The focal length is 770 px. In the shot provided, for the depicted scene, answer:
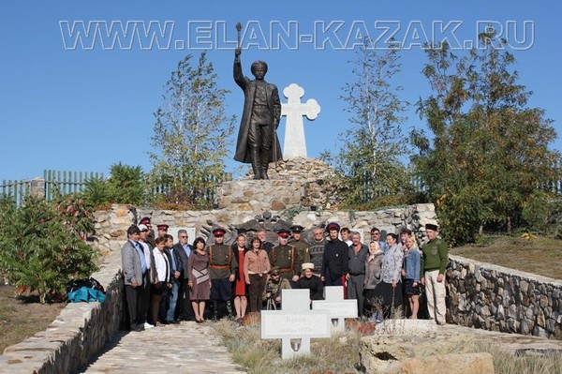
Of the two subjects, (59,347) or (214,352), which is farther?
(214,352)

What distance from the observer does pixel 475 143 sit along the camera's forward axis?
59.1 ft

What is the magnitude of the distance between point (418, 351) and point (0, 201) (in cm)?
1014

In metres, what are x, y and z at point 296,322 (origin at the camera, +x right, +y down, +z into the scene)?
(0.16, 1.44, 8.15)

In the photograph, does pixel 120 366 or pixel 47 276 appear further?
pixel 47 276

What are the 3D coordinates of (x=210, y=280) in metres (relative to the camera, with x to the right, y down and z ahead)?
(-1.10, 1.45, 11.91)

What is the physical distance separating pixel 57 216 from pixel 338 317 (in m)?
5.04

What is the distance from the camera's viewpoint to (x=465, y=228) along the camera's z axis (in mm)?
16375

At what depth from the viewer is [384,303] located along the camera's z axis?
11.3m

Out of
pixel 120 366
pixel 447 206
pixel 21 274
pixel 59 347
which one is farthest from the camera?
pixel 447 206

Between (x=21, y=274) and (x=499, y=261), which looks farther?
(x=499, y=261)

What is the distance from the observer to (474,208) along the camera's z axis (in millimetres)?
16203

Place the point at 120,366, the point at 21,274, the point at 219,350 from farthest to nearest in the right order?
1. the point at 21,274
2. the point at 219,350
3. the point at 120,366

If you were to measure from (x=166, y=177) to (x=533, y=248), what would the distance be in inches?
408

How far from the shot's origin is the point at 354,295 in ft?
38.6

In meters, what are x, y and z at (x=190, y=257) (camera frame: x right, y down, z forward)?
(-1.40, 1.09, 11.95)

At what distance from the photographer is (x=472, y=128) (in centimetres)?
1869

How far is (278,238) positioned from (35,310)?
14.9 feet

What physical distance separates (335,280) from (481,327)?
222cm

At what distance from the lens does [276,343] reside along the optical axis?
9.02 meters

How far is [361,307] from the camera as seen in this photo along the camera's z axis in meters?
11.7

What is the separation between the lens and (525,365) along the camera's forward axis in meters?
6.42

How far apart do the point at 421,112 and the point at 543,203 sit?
4.79m
